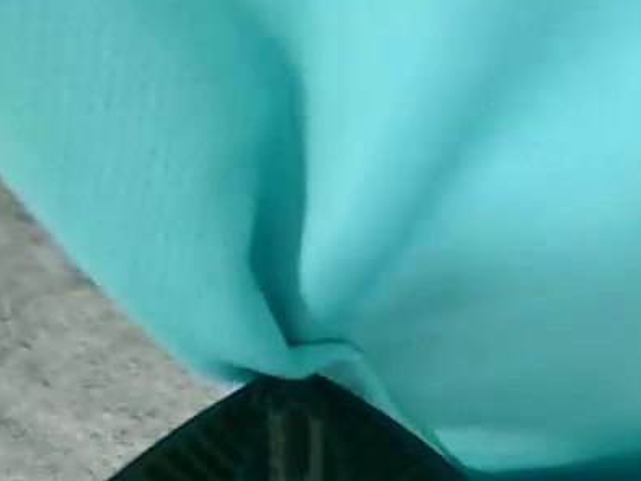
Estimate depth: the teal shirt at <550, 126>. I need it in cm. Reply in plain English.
Depth: 8.7cm.
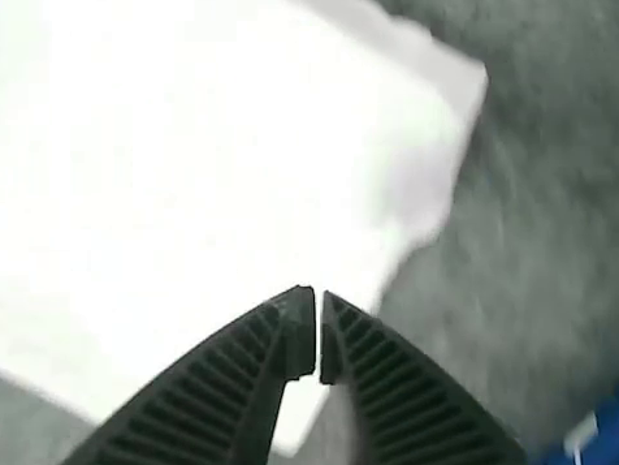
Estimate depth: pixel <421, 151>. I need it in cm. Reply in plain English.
Depth: 19.0cm.
